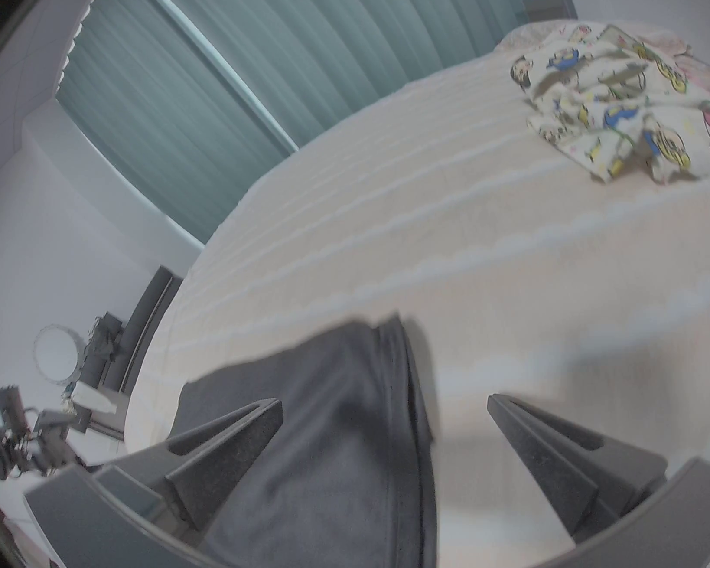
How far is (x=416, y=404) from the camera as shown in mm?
105

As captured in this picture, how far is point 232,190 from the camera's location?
5.560 ft

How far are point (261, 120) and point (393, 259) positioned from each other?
5.380 ft

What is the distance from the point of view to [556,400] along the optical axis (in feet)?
0.23

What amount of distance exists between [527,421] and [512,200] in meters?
0.16

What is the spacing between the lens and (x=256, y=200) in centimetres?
80.9

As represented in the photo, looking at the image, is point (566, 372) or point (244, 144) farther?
point (244, 144)

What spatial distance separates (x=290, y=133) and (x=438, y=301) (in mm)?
1635

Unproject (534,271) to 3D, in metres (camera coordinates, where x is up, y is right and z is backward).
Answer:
(0.008, 0.105, -0.108)

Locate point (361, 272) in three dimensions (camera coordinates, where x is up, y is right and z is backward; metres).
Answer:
(0.010, 0.005, -0.198)

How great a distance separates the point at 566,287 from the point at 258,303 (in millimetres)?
309

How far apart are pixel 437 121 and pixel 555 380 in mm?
414

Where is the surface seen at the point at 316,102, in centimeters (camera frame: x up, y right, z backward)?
(110.4, -26.1, -115.8)

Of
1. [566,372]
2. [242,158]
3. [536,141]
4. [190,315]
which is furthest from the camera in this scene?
[242,158]

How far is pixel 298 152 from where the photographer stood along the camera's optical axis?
3.374ft

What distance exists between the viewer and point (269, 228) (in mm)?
452

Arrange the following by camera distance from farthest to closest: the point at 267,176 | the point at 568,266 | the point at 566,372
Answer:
the point at 267,176 → the point at 568,266 → the point at 566,372

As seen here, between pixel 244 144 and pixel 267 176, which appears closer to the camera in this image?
pixel 267 176

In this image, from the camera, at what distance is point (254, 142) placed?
137.1cm

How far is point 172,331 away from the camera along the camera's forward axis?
529 millimetres

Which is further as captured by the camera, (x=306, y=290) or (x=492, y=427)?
(x=306, y=290)

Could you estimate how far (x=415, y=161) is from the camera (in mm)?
267
